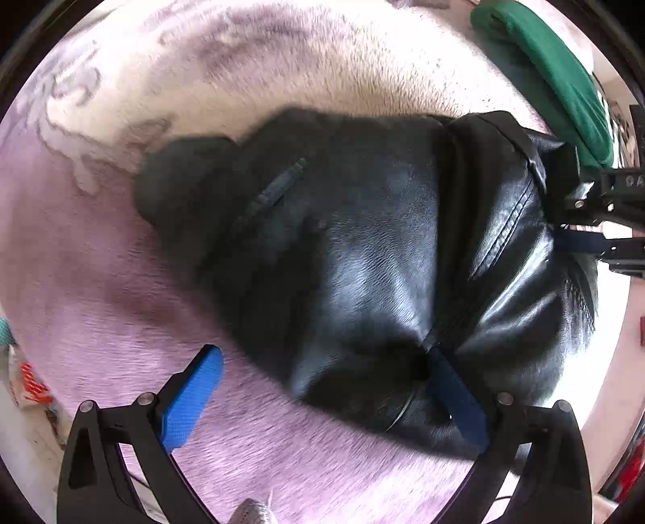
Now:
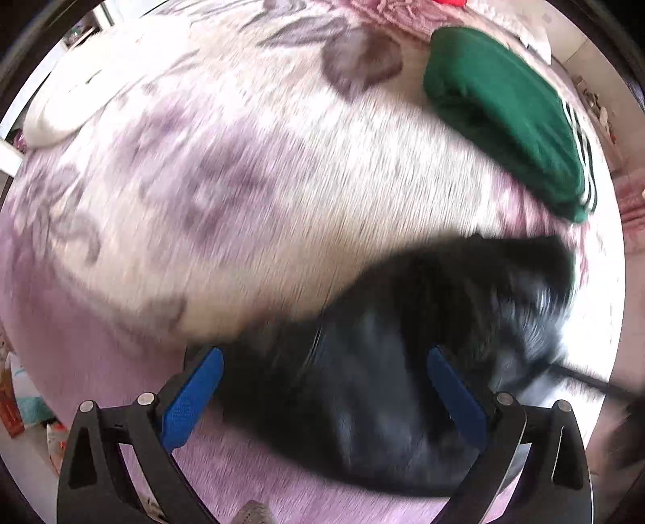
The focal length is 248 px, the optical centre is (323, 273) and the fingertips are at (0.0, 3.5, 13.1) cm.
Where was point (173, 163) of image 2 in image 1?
[203, 15]
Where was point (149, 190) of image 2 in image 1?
[169, 35]
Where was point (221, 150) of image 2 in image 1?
[259, 8]
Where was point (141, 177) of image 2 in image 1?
[164, 28]
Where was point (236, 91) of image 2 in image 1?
out of view
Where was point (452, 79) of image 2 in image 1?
[499, 13]
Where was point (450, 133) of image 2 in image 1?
[490, 63]
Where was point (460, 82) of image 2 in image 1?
[506, 18]
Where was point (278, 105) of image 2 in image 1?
out of view
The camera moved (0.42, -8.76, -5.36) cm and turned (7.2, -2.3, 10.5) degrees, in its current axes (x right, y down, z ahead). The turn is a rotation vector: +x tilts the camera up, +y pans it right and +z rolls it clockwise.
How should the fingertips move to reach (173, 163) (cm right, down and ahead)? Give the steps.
In image 1: (203, 15)
Lens distortion: too large to triangulate
Depth by eye ≈ 19.6 cm
Right of the camera ≈ -15.0 cm
Down from the camera ≈ -11.0 cm
From the fingertips = (right, down, depth) - fingertips = (-15.0, -11.0, 19.6) - (0.0, 3.5, 13.1) = (-15.0, -14.5, 6.5) cm
Between the fingers? no
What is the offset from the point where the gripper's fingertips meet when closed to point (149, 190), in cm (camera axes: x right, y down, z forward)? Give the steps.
In image 1: (169, 35)
Lens distortion: too large to triangulate
Depth by eye ≈ 19.2 cm
Right of the camera ≈ -17.4 cm
Down from the camera ≈ -8.2 cm
From the fingertips = (right, down, depth) - fingertips = (-17.4, -8.2, 19.2) - (0.0, 3.5, 13.1) = (-17.4, -11.7, 6.1) cm
Between the fingers? no
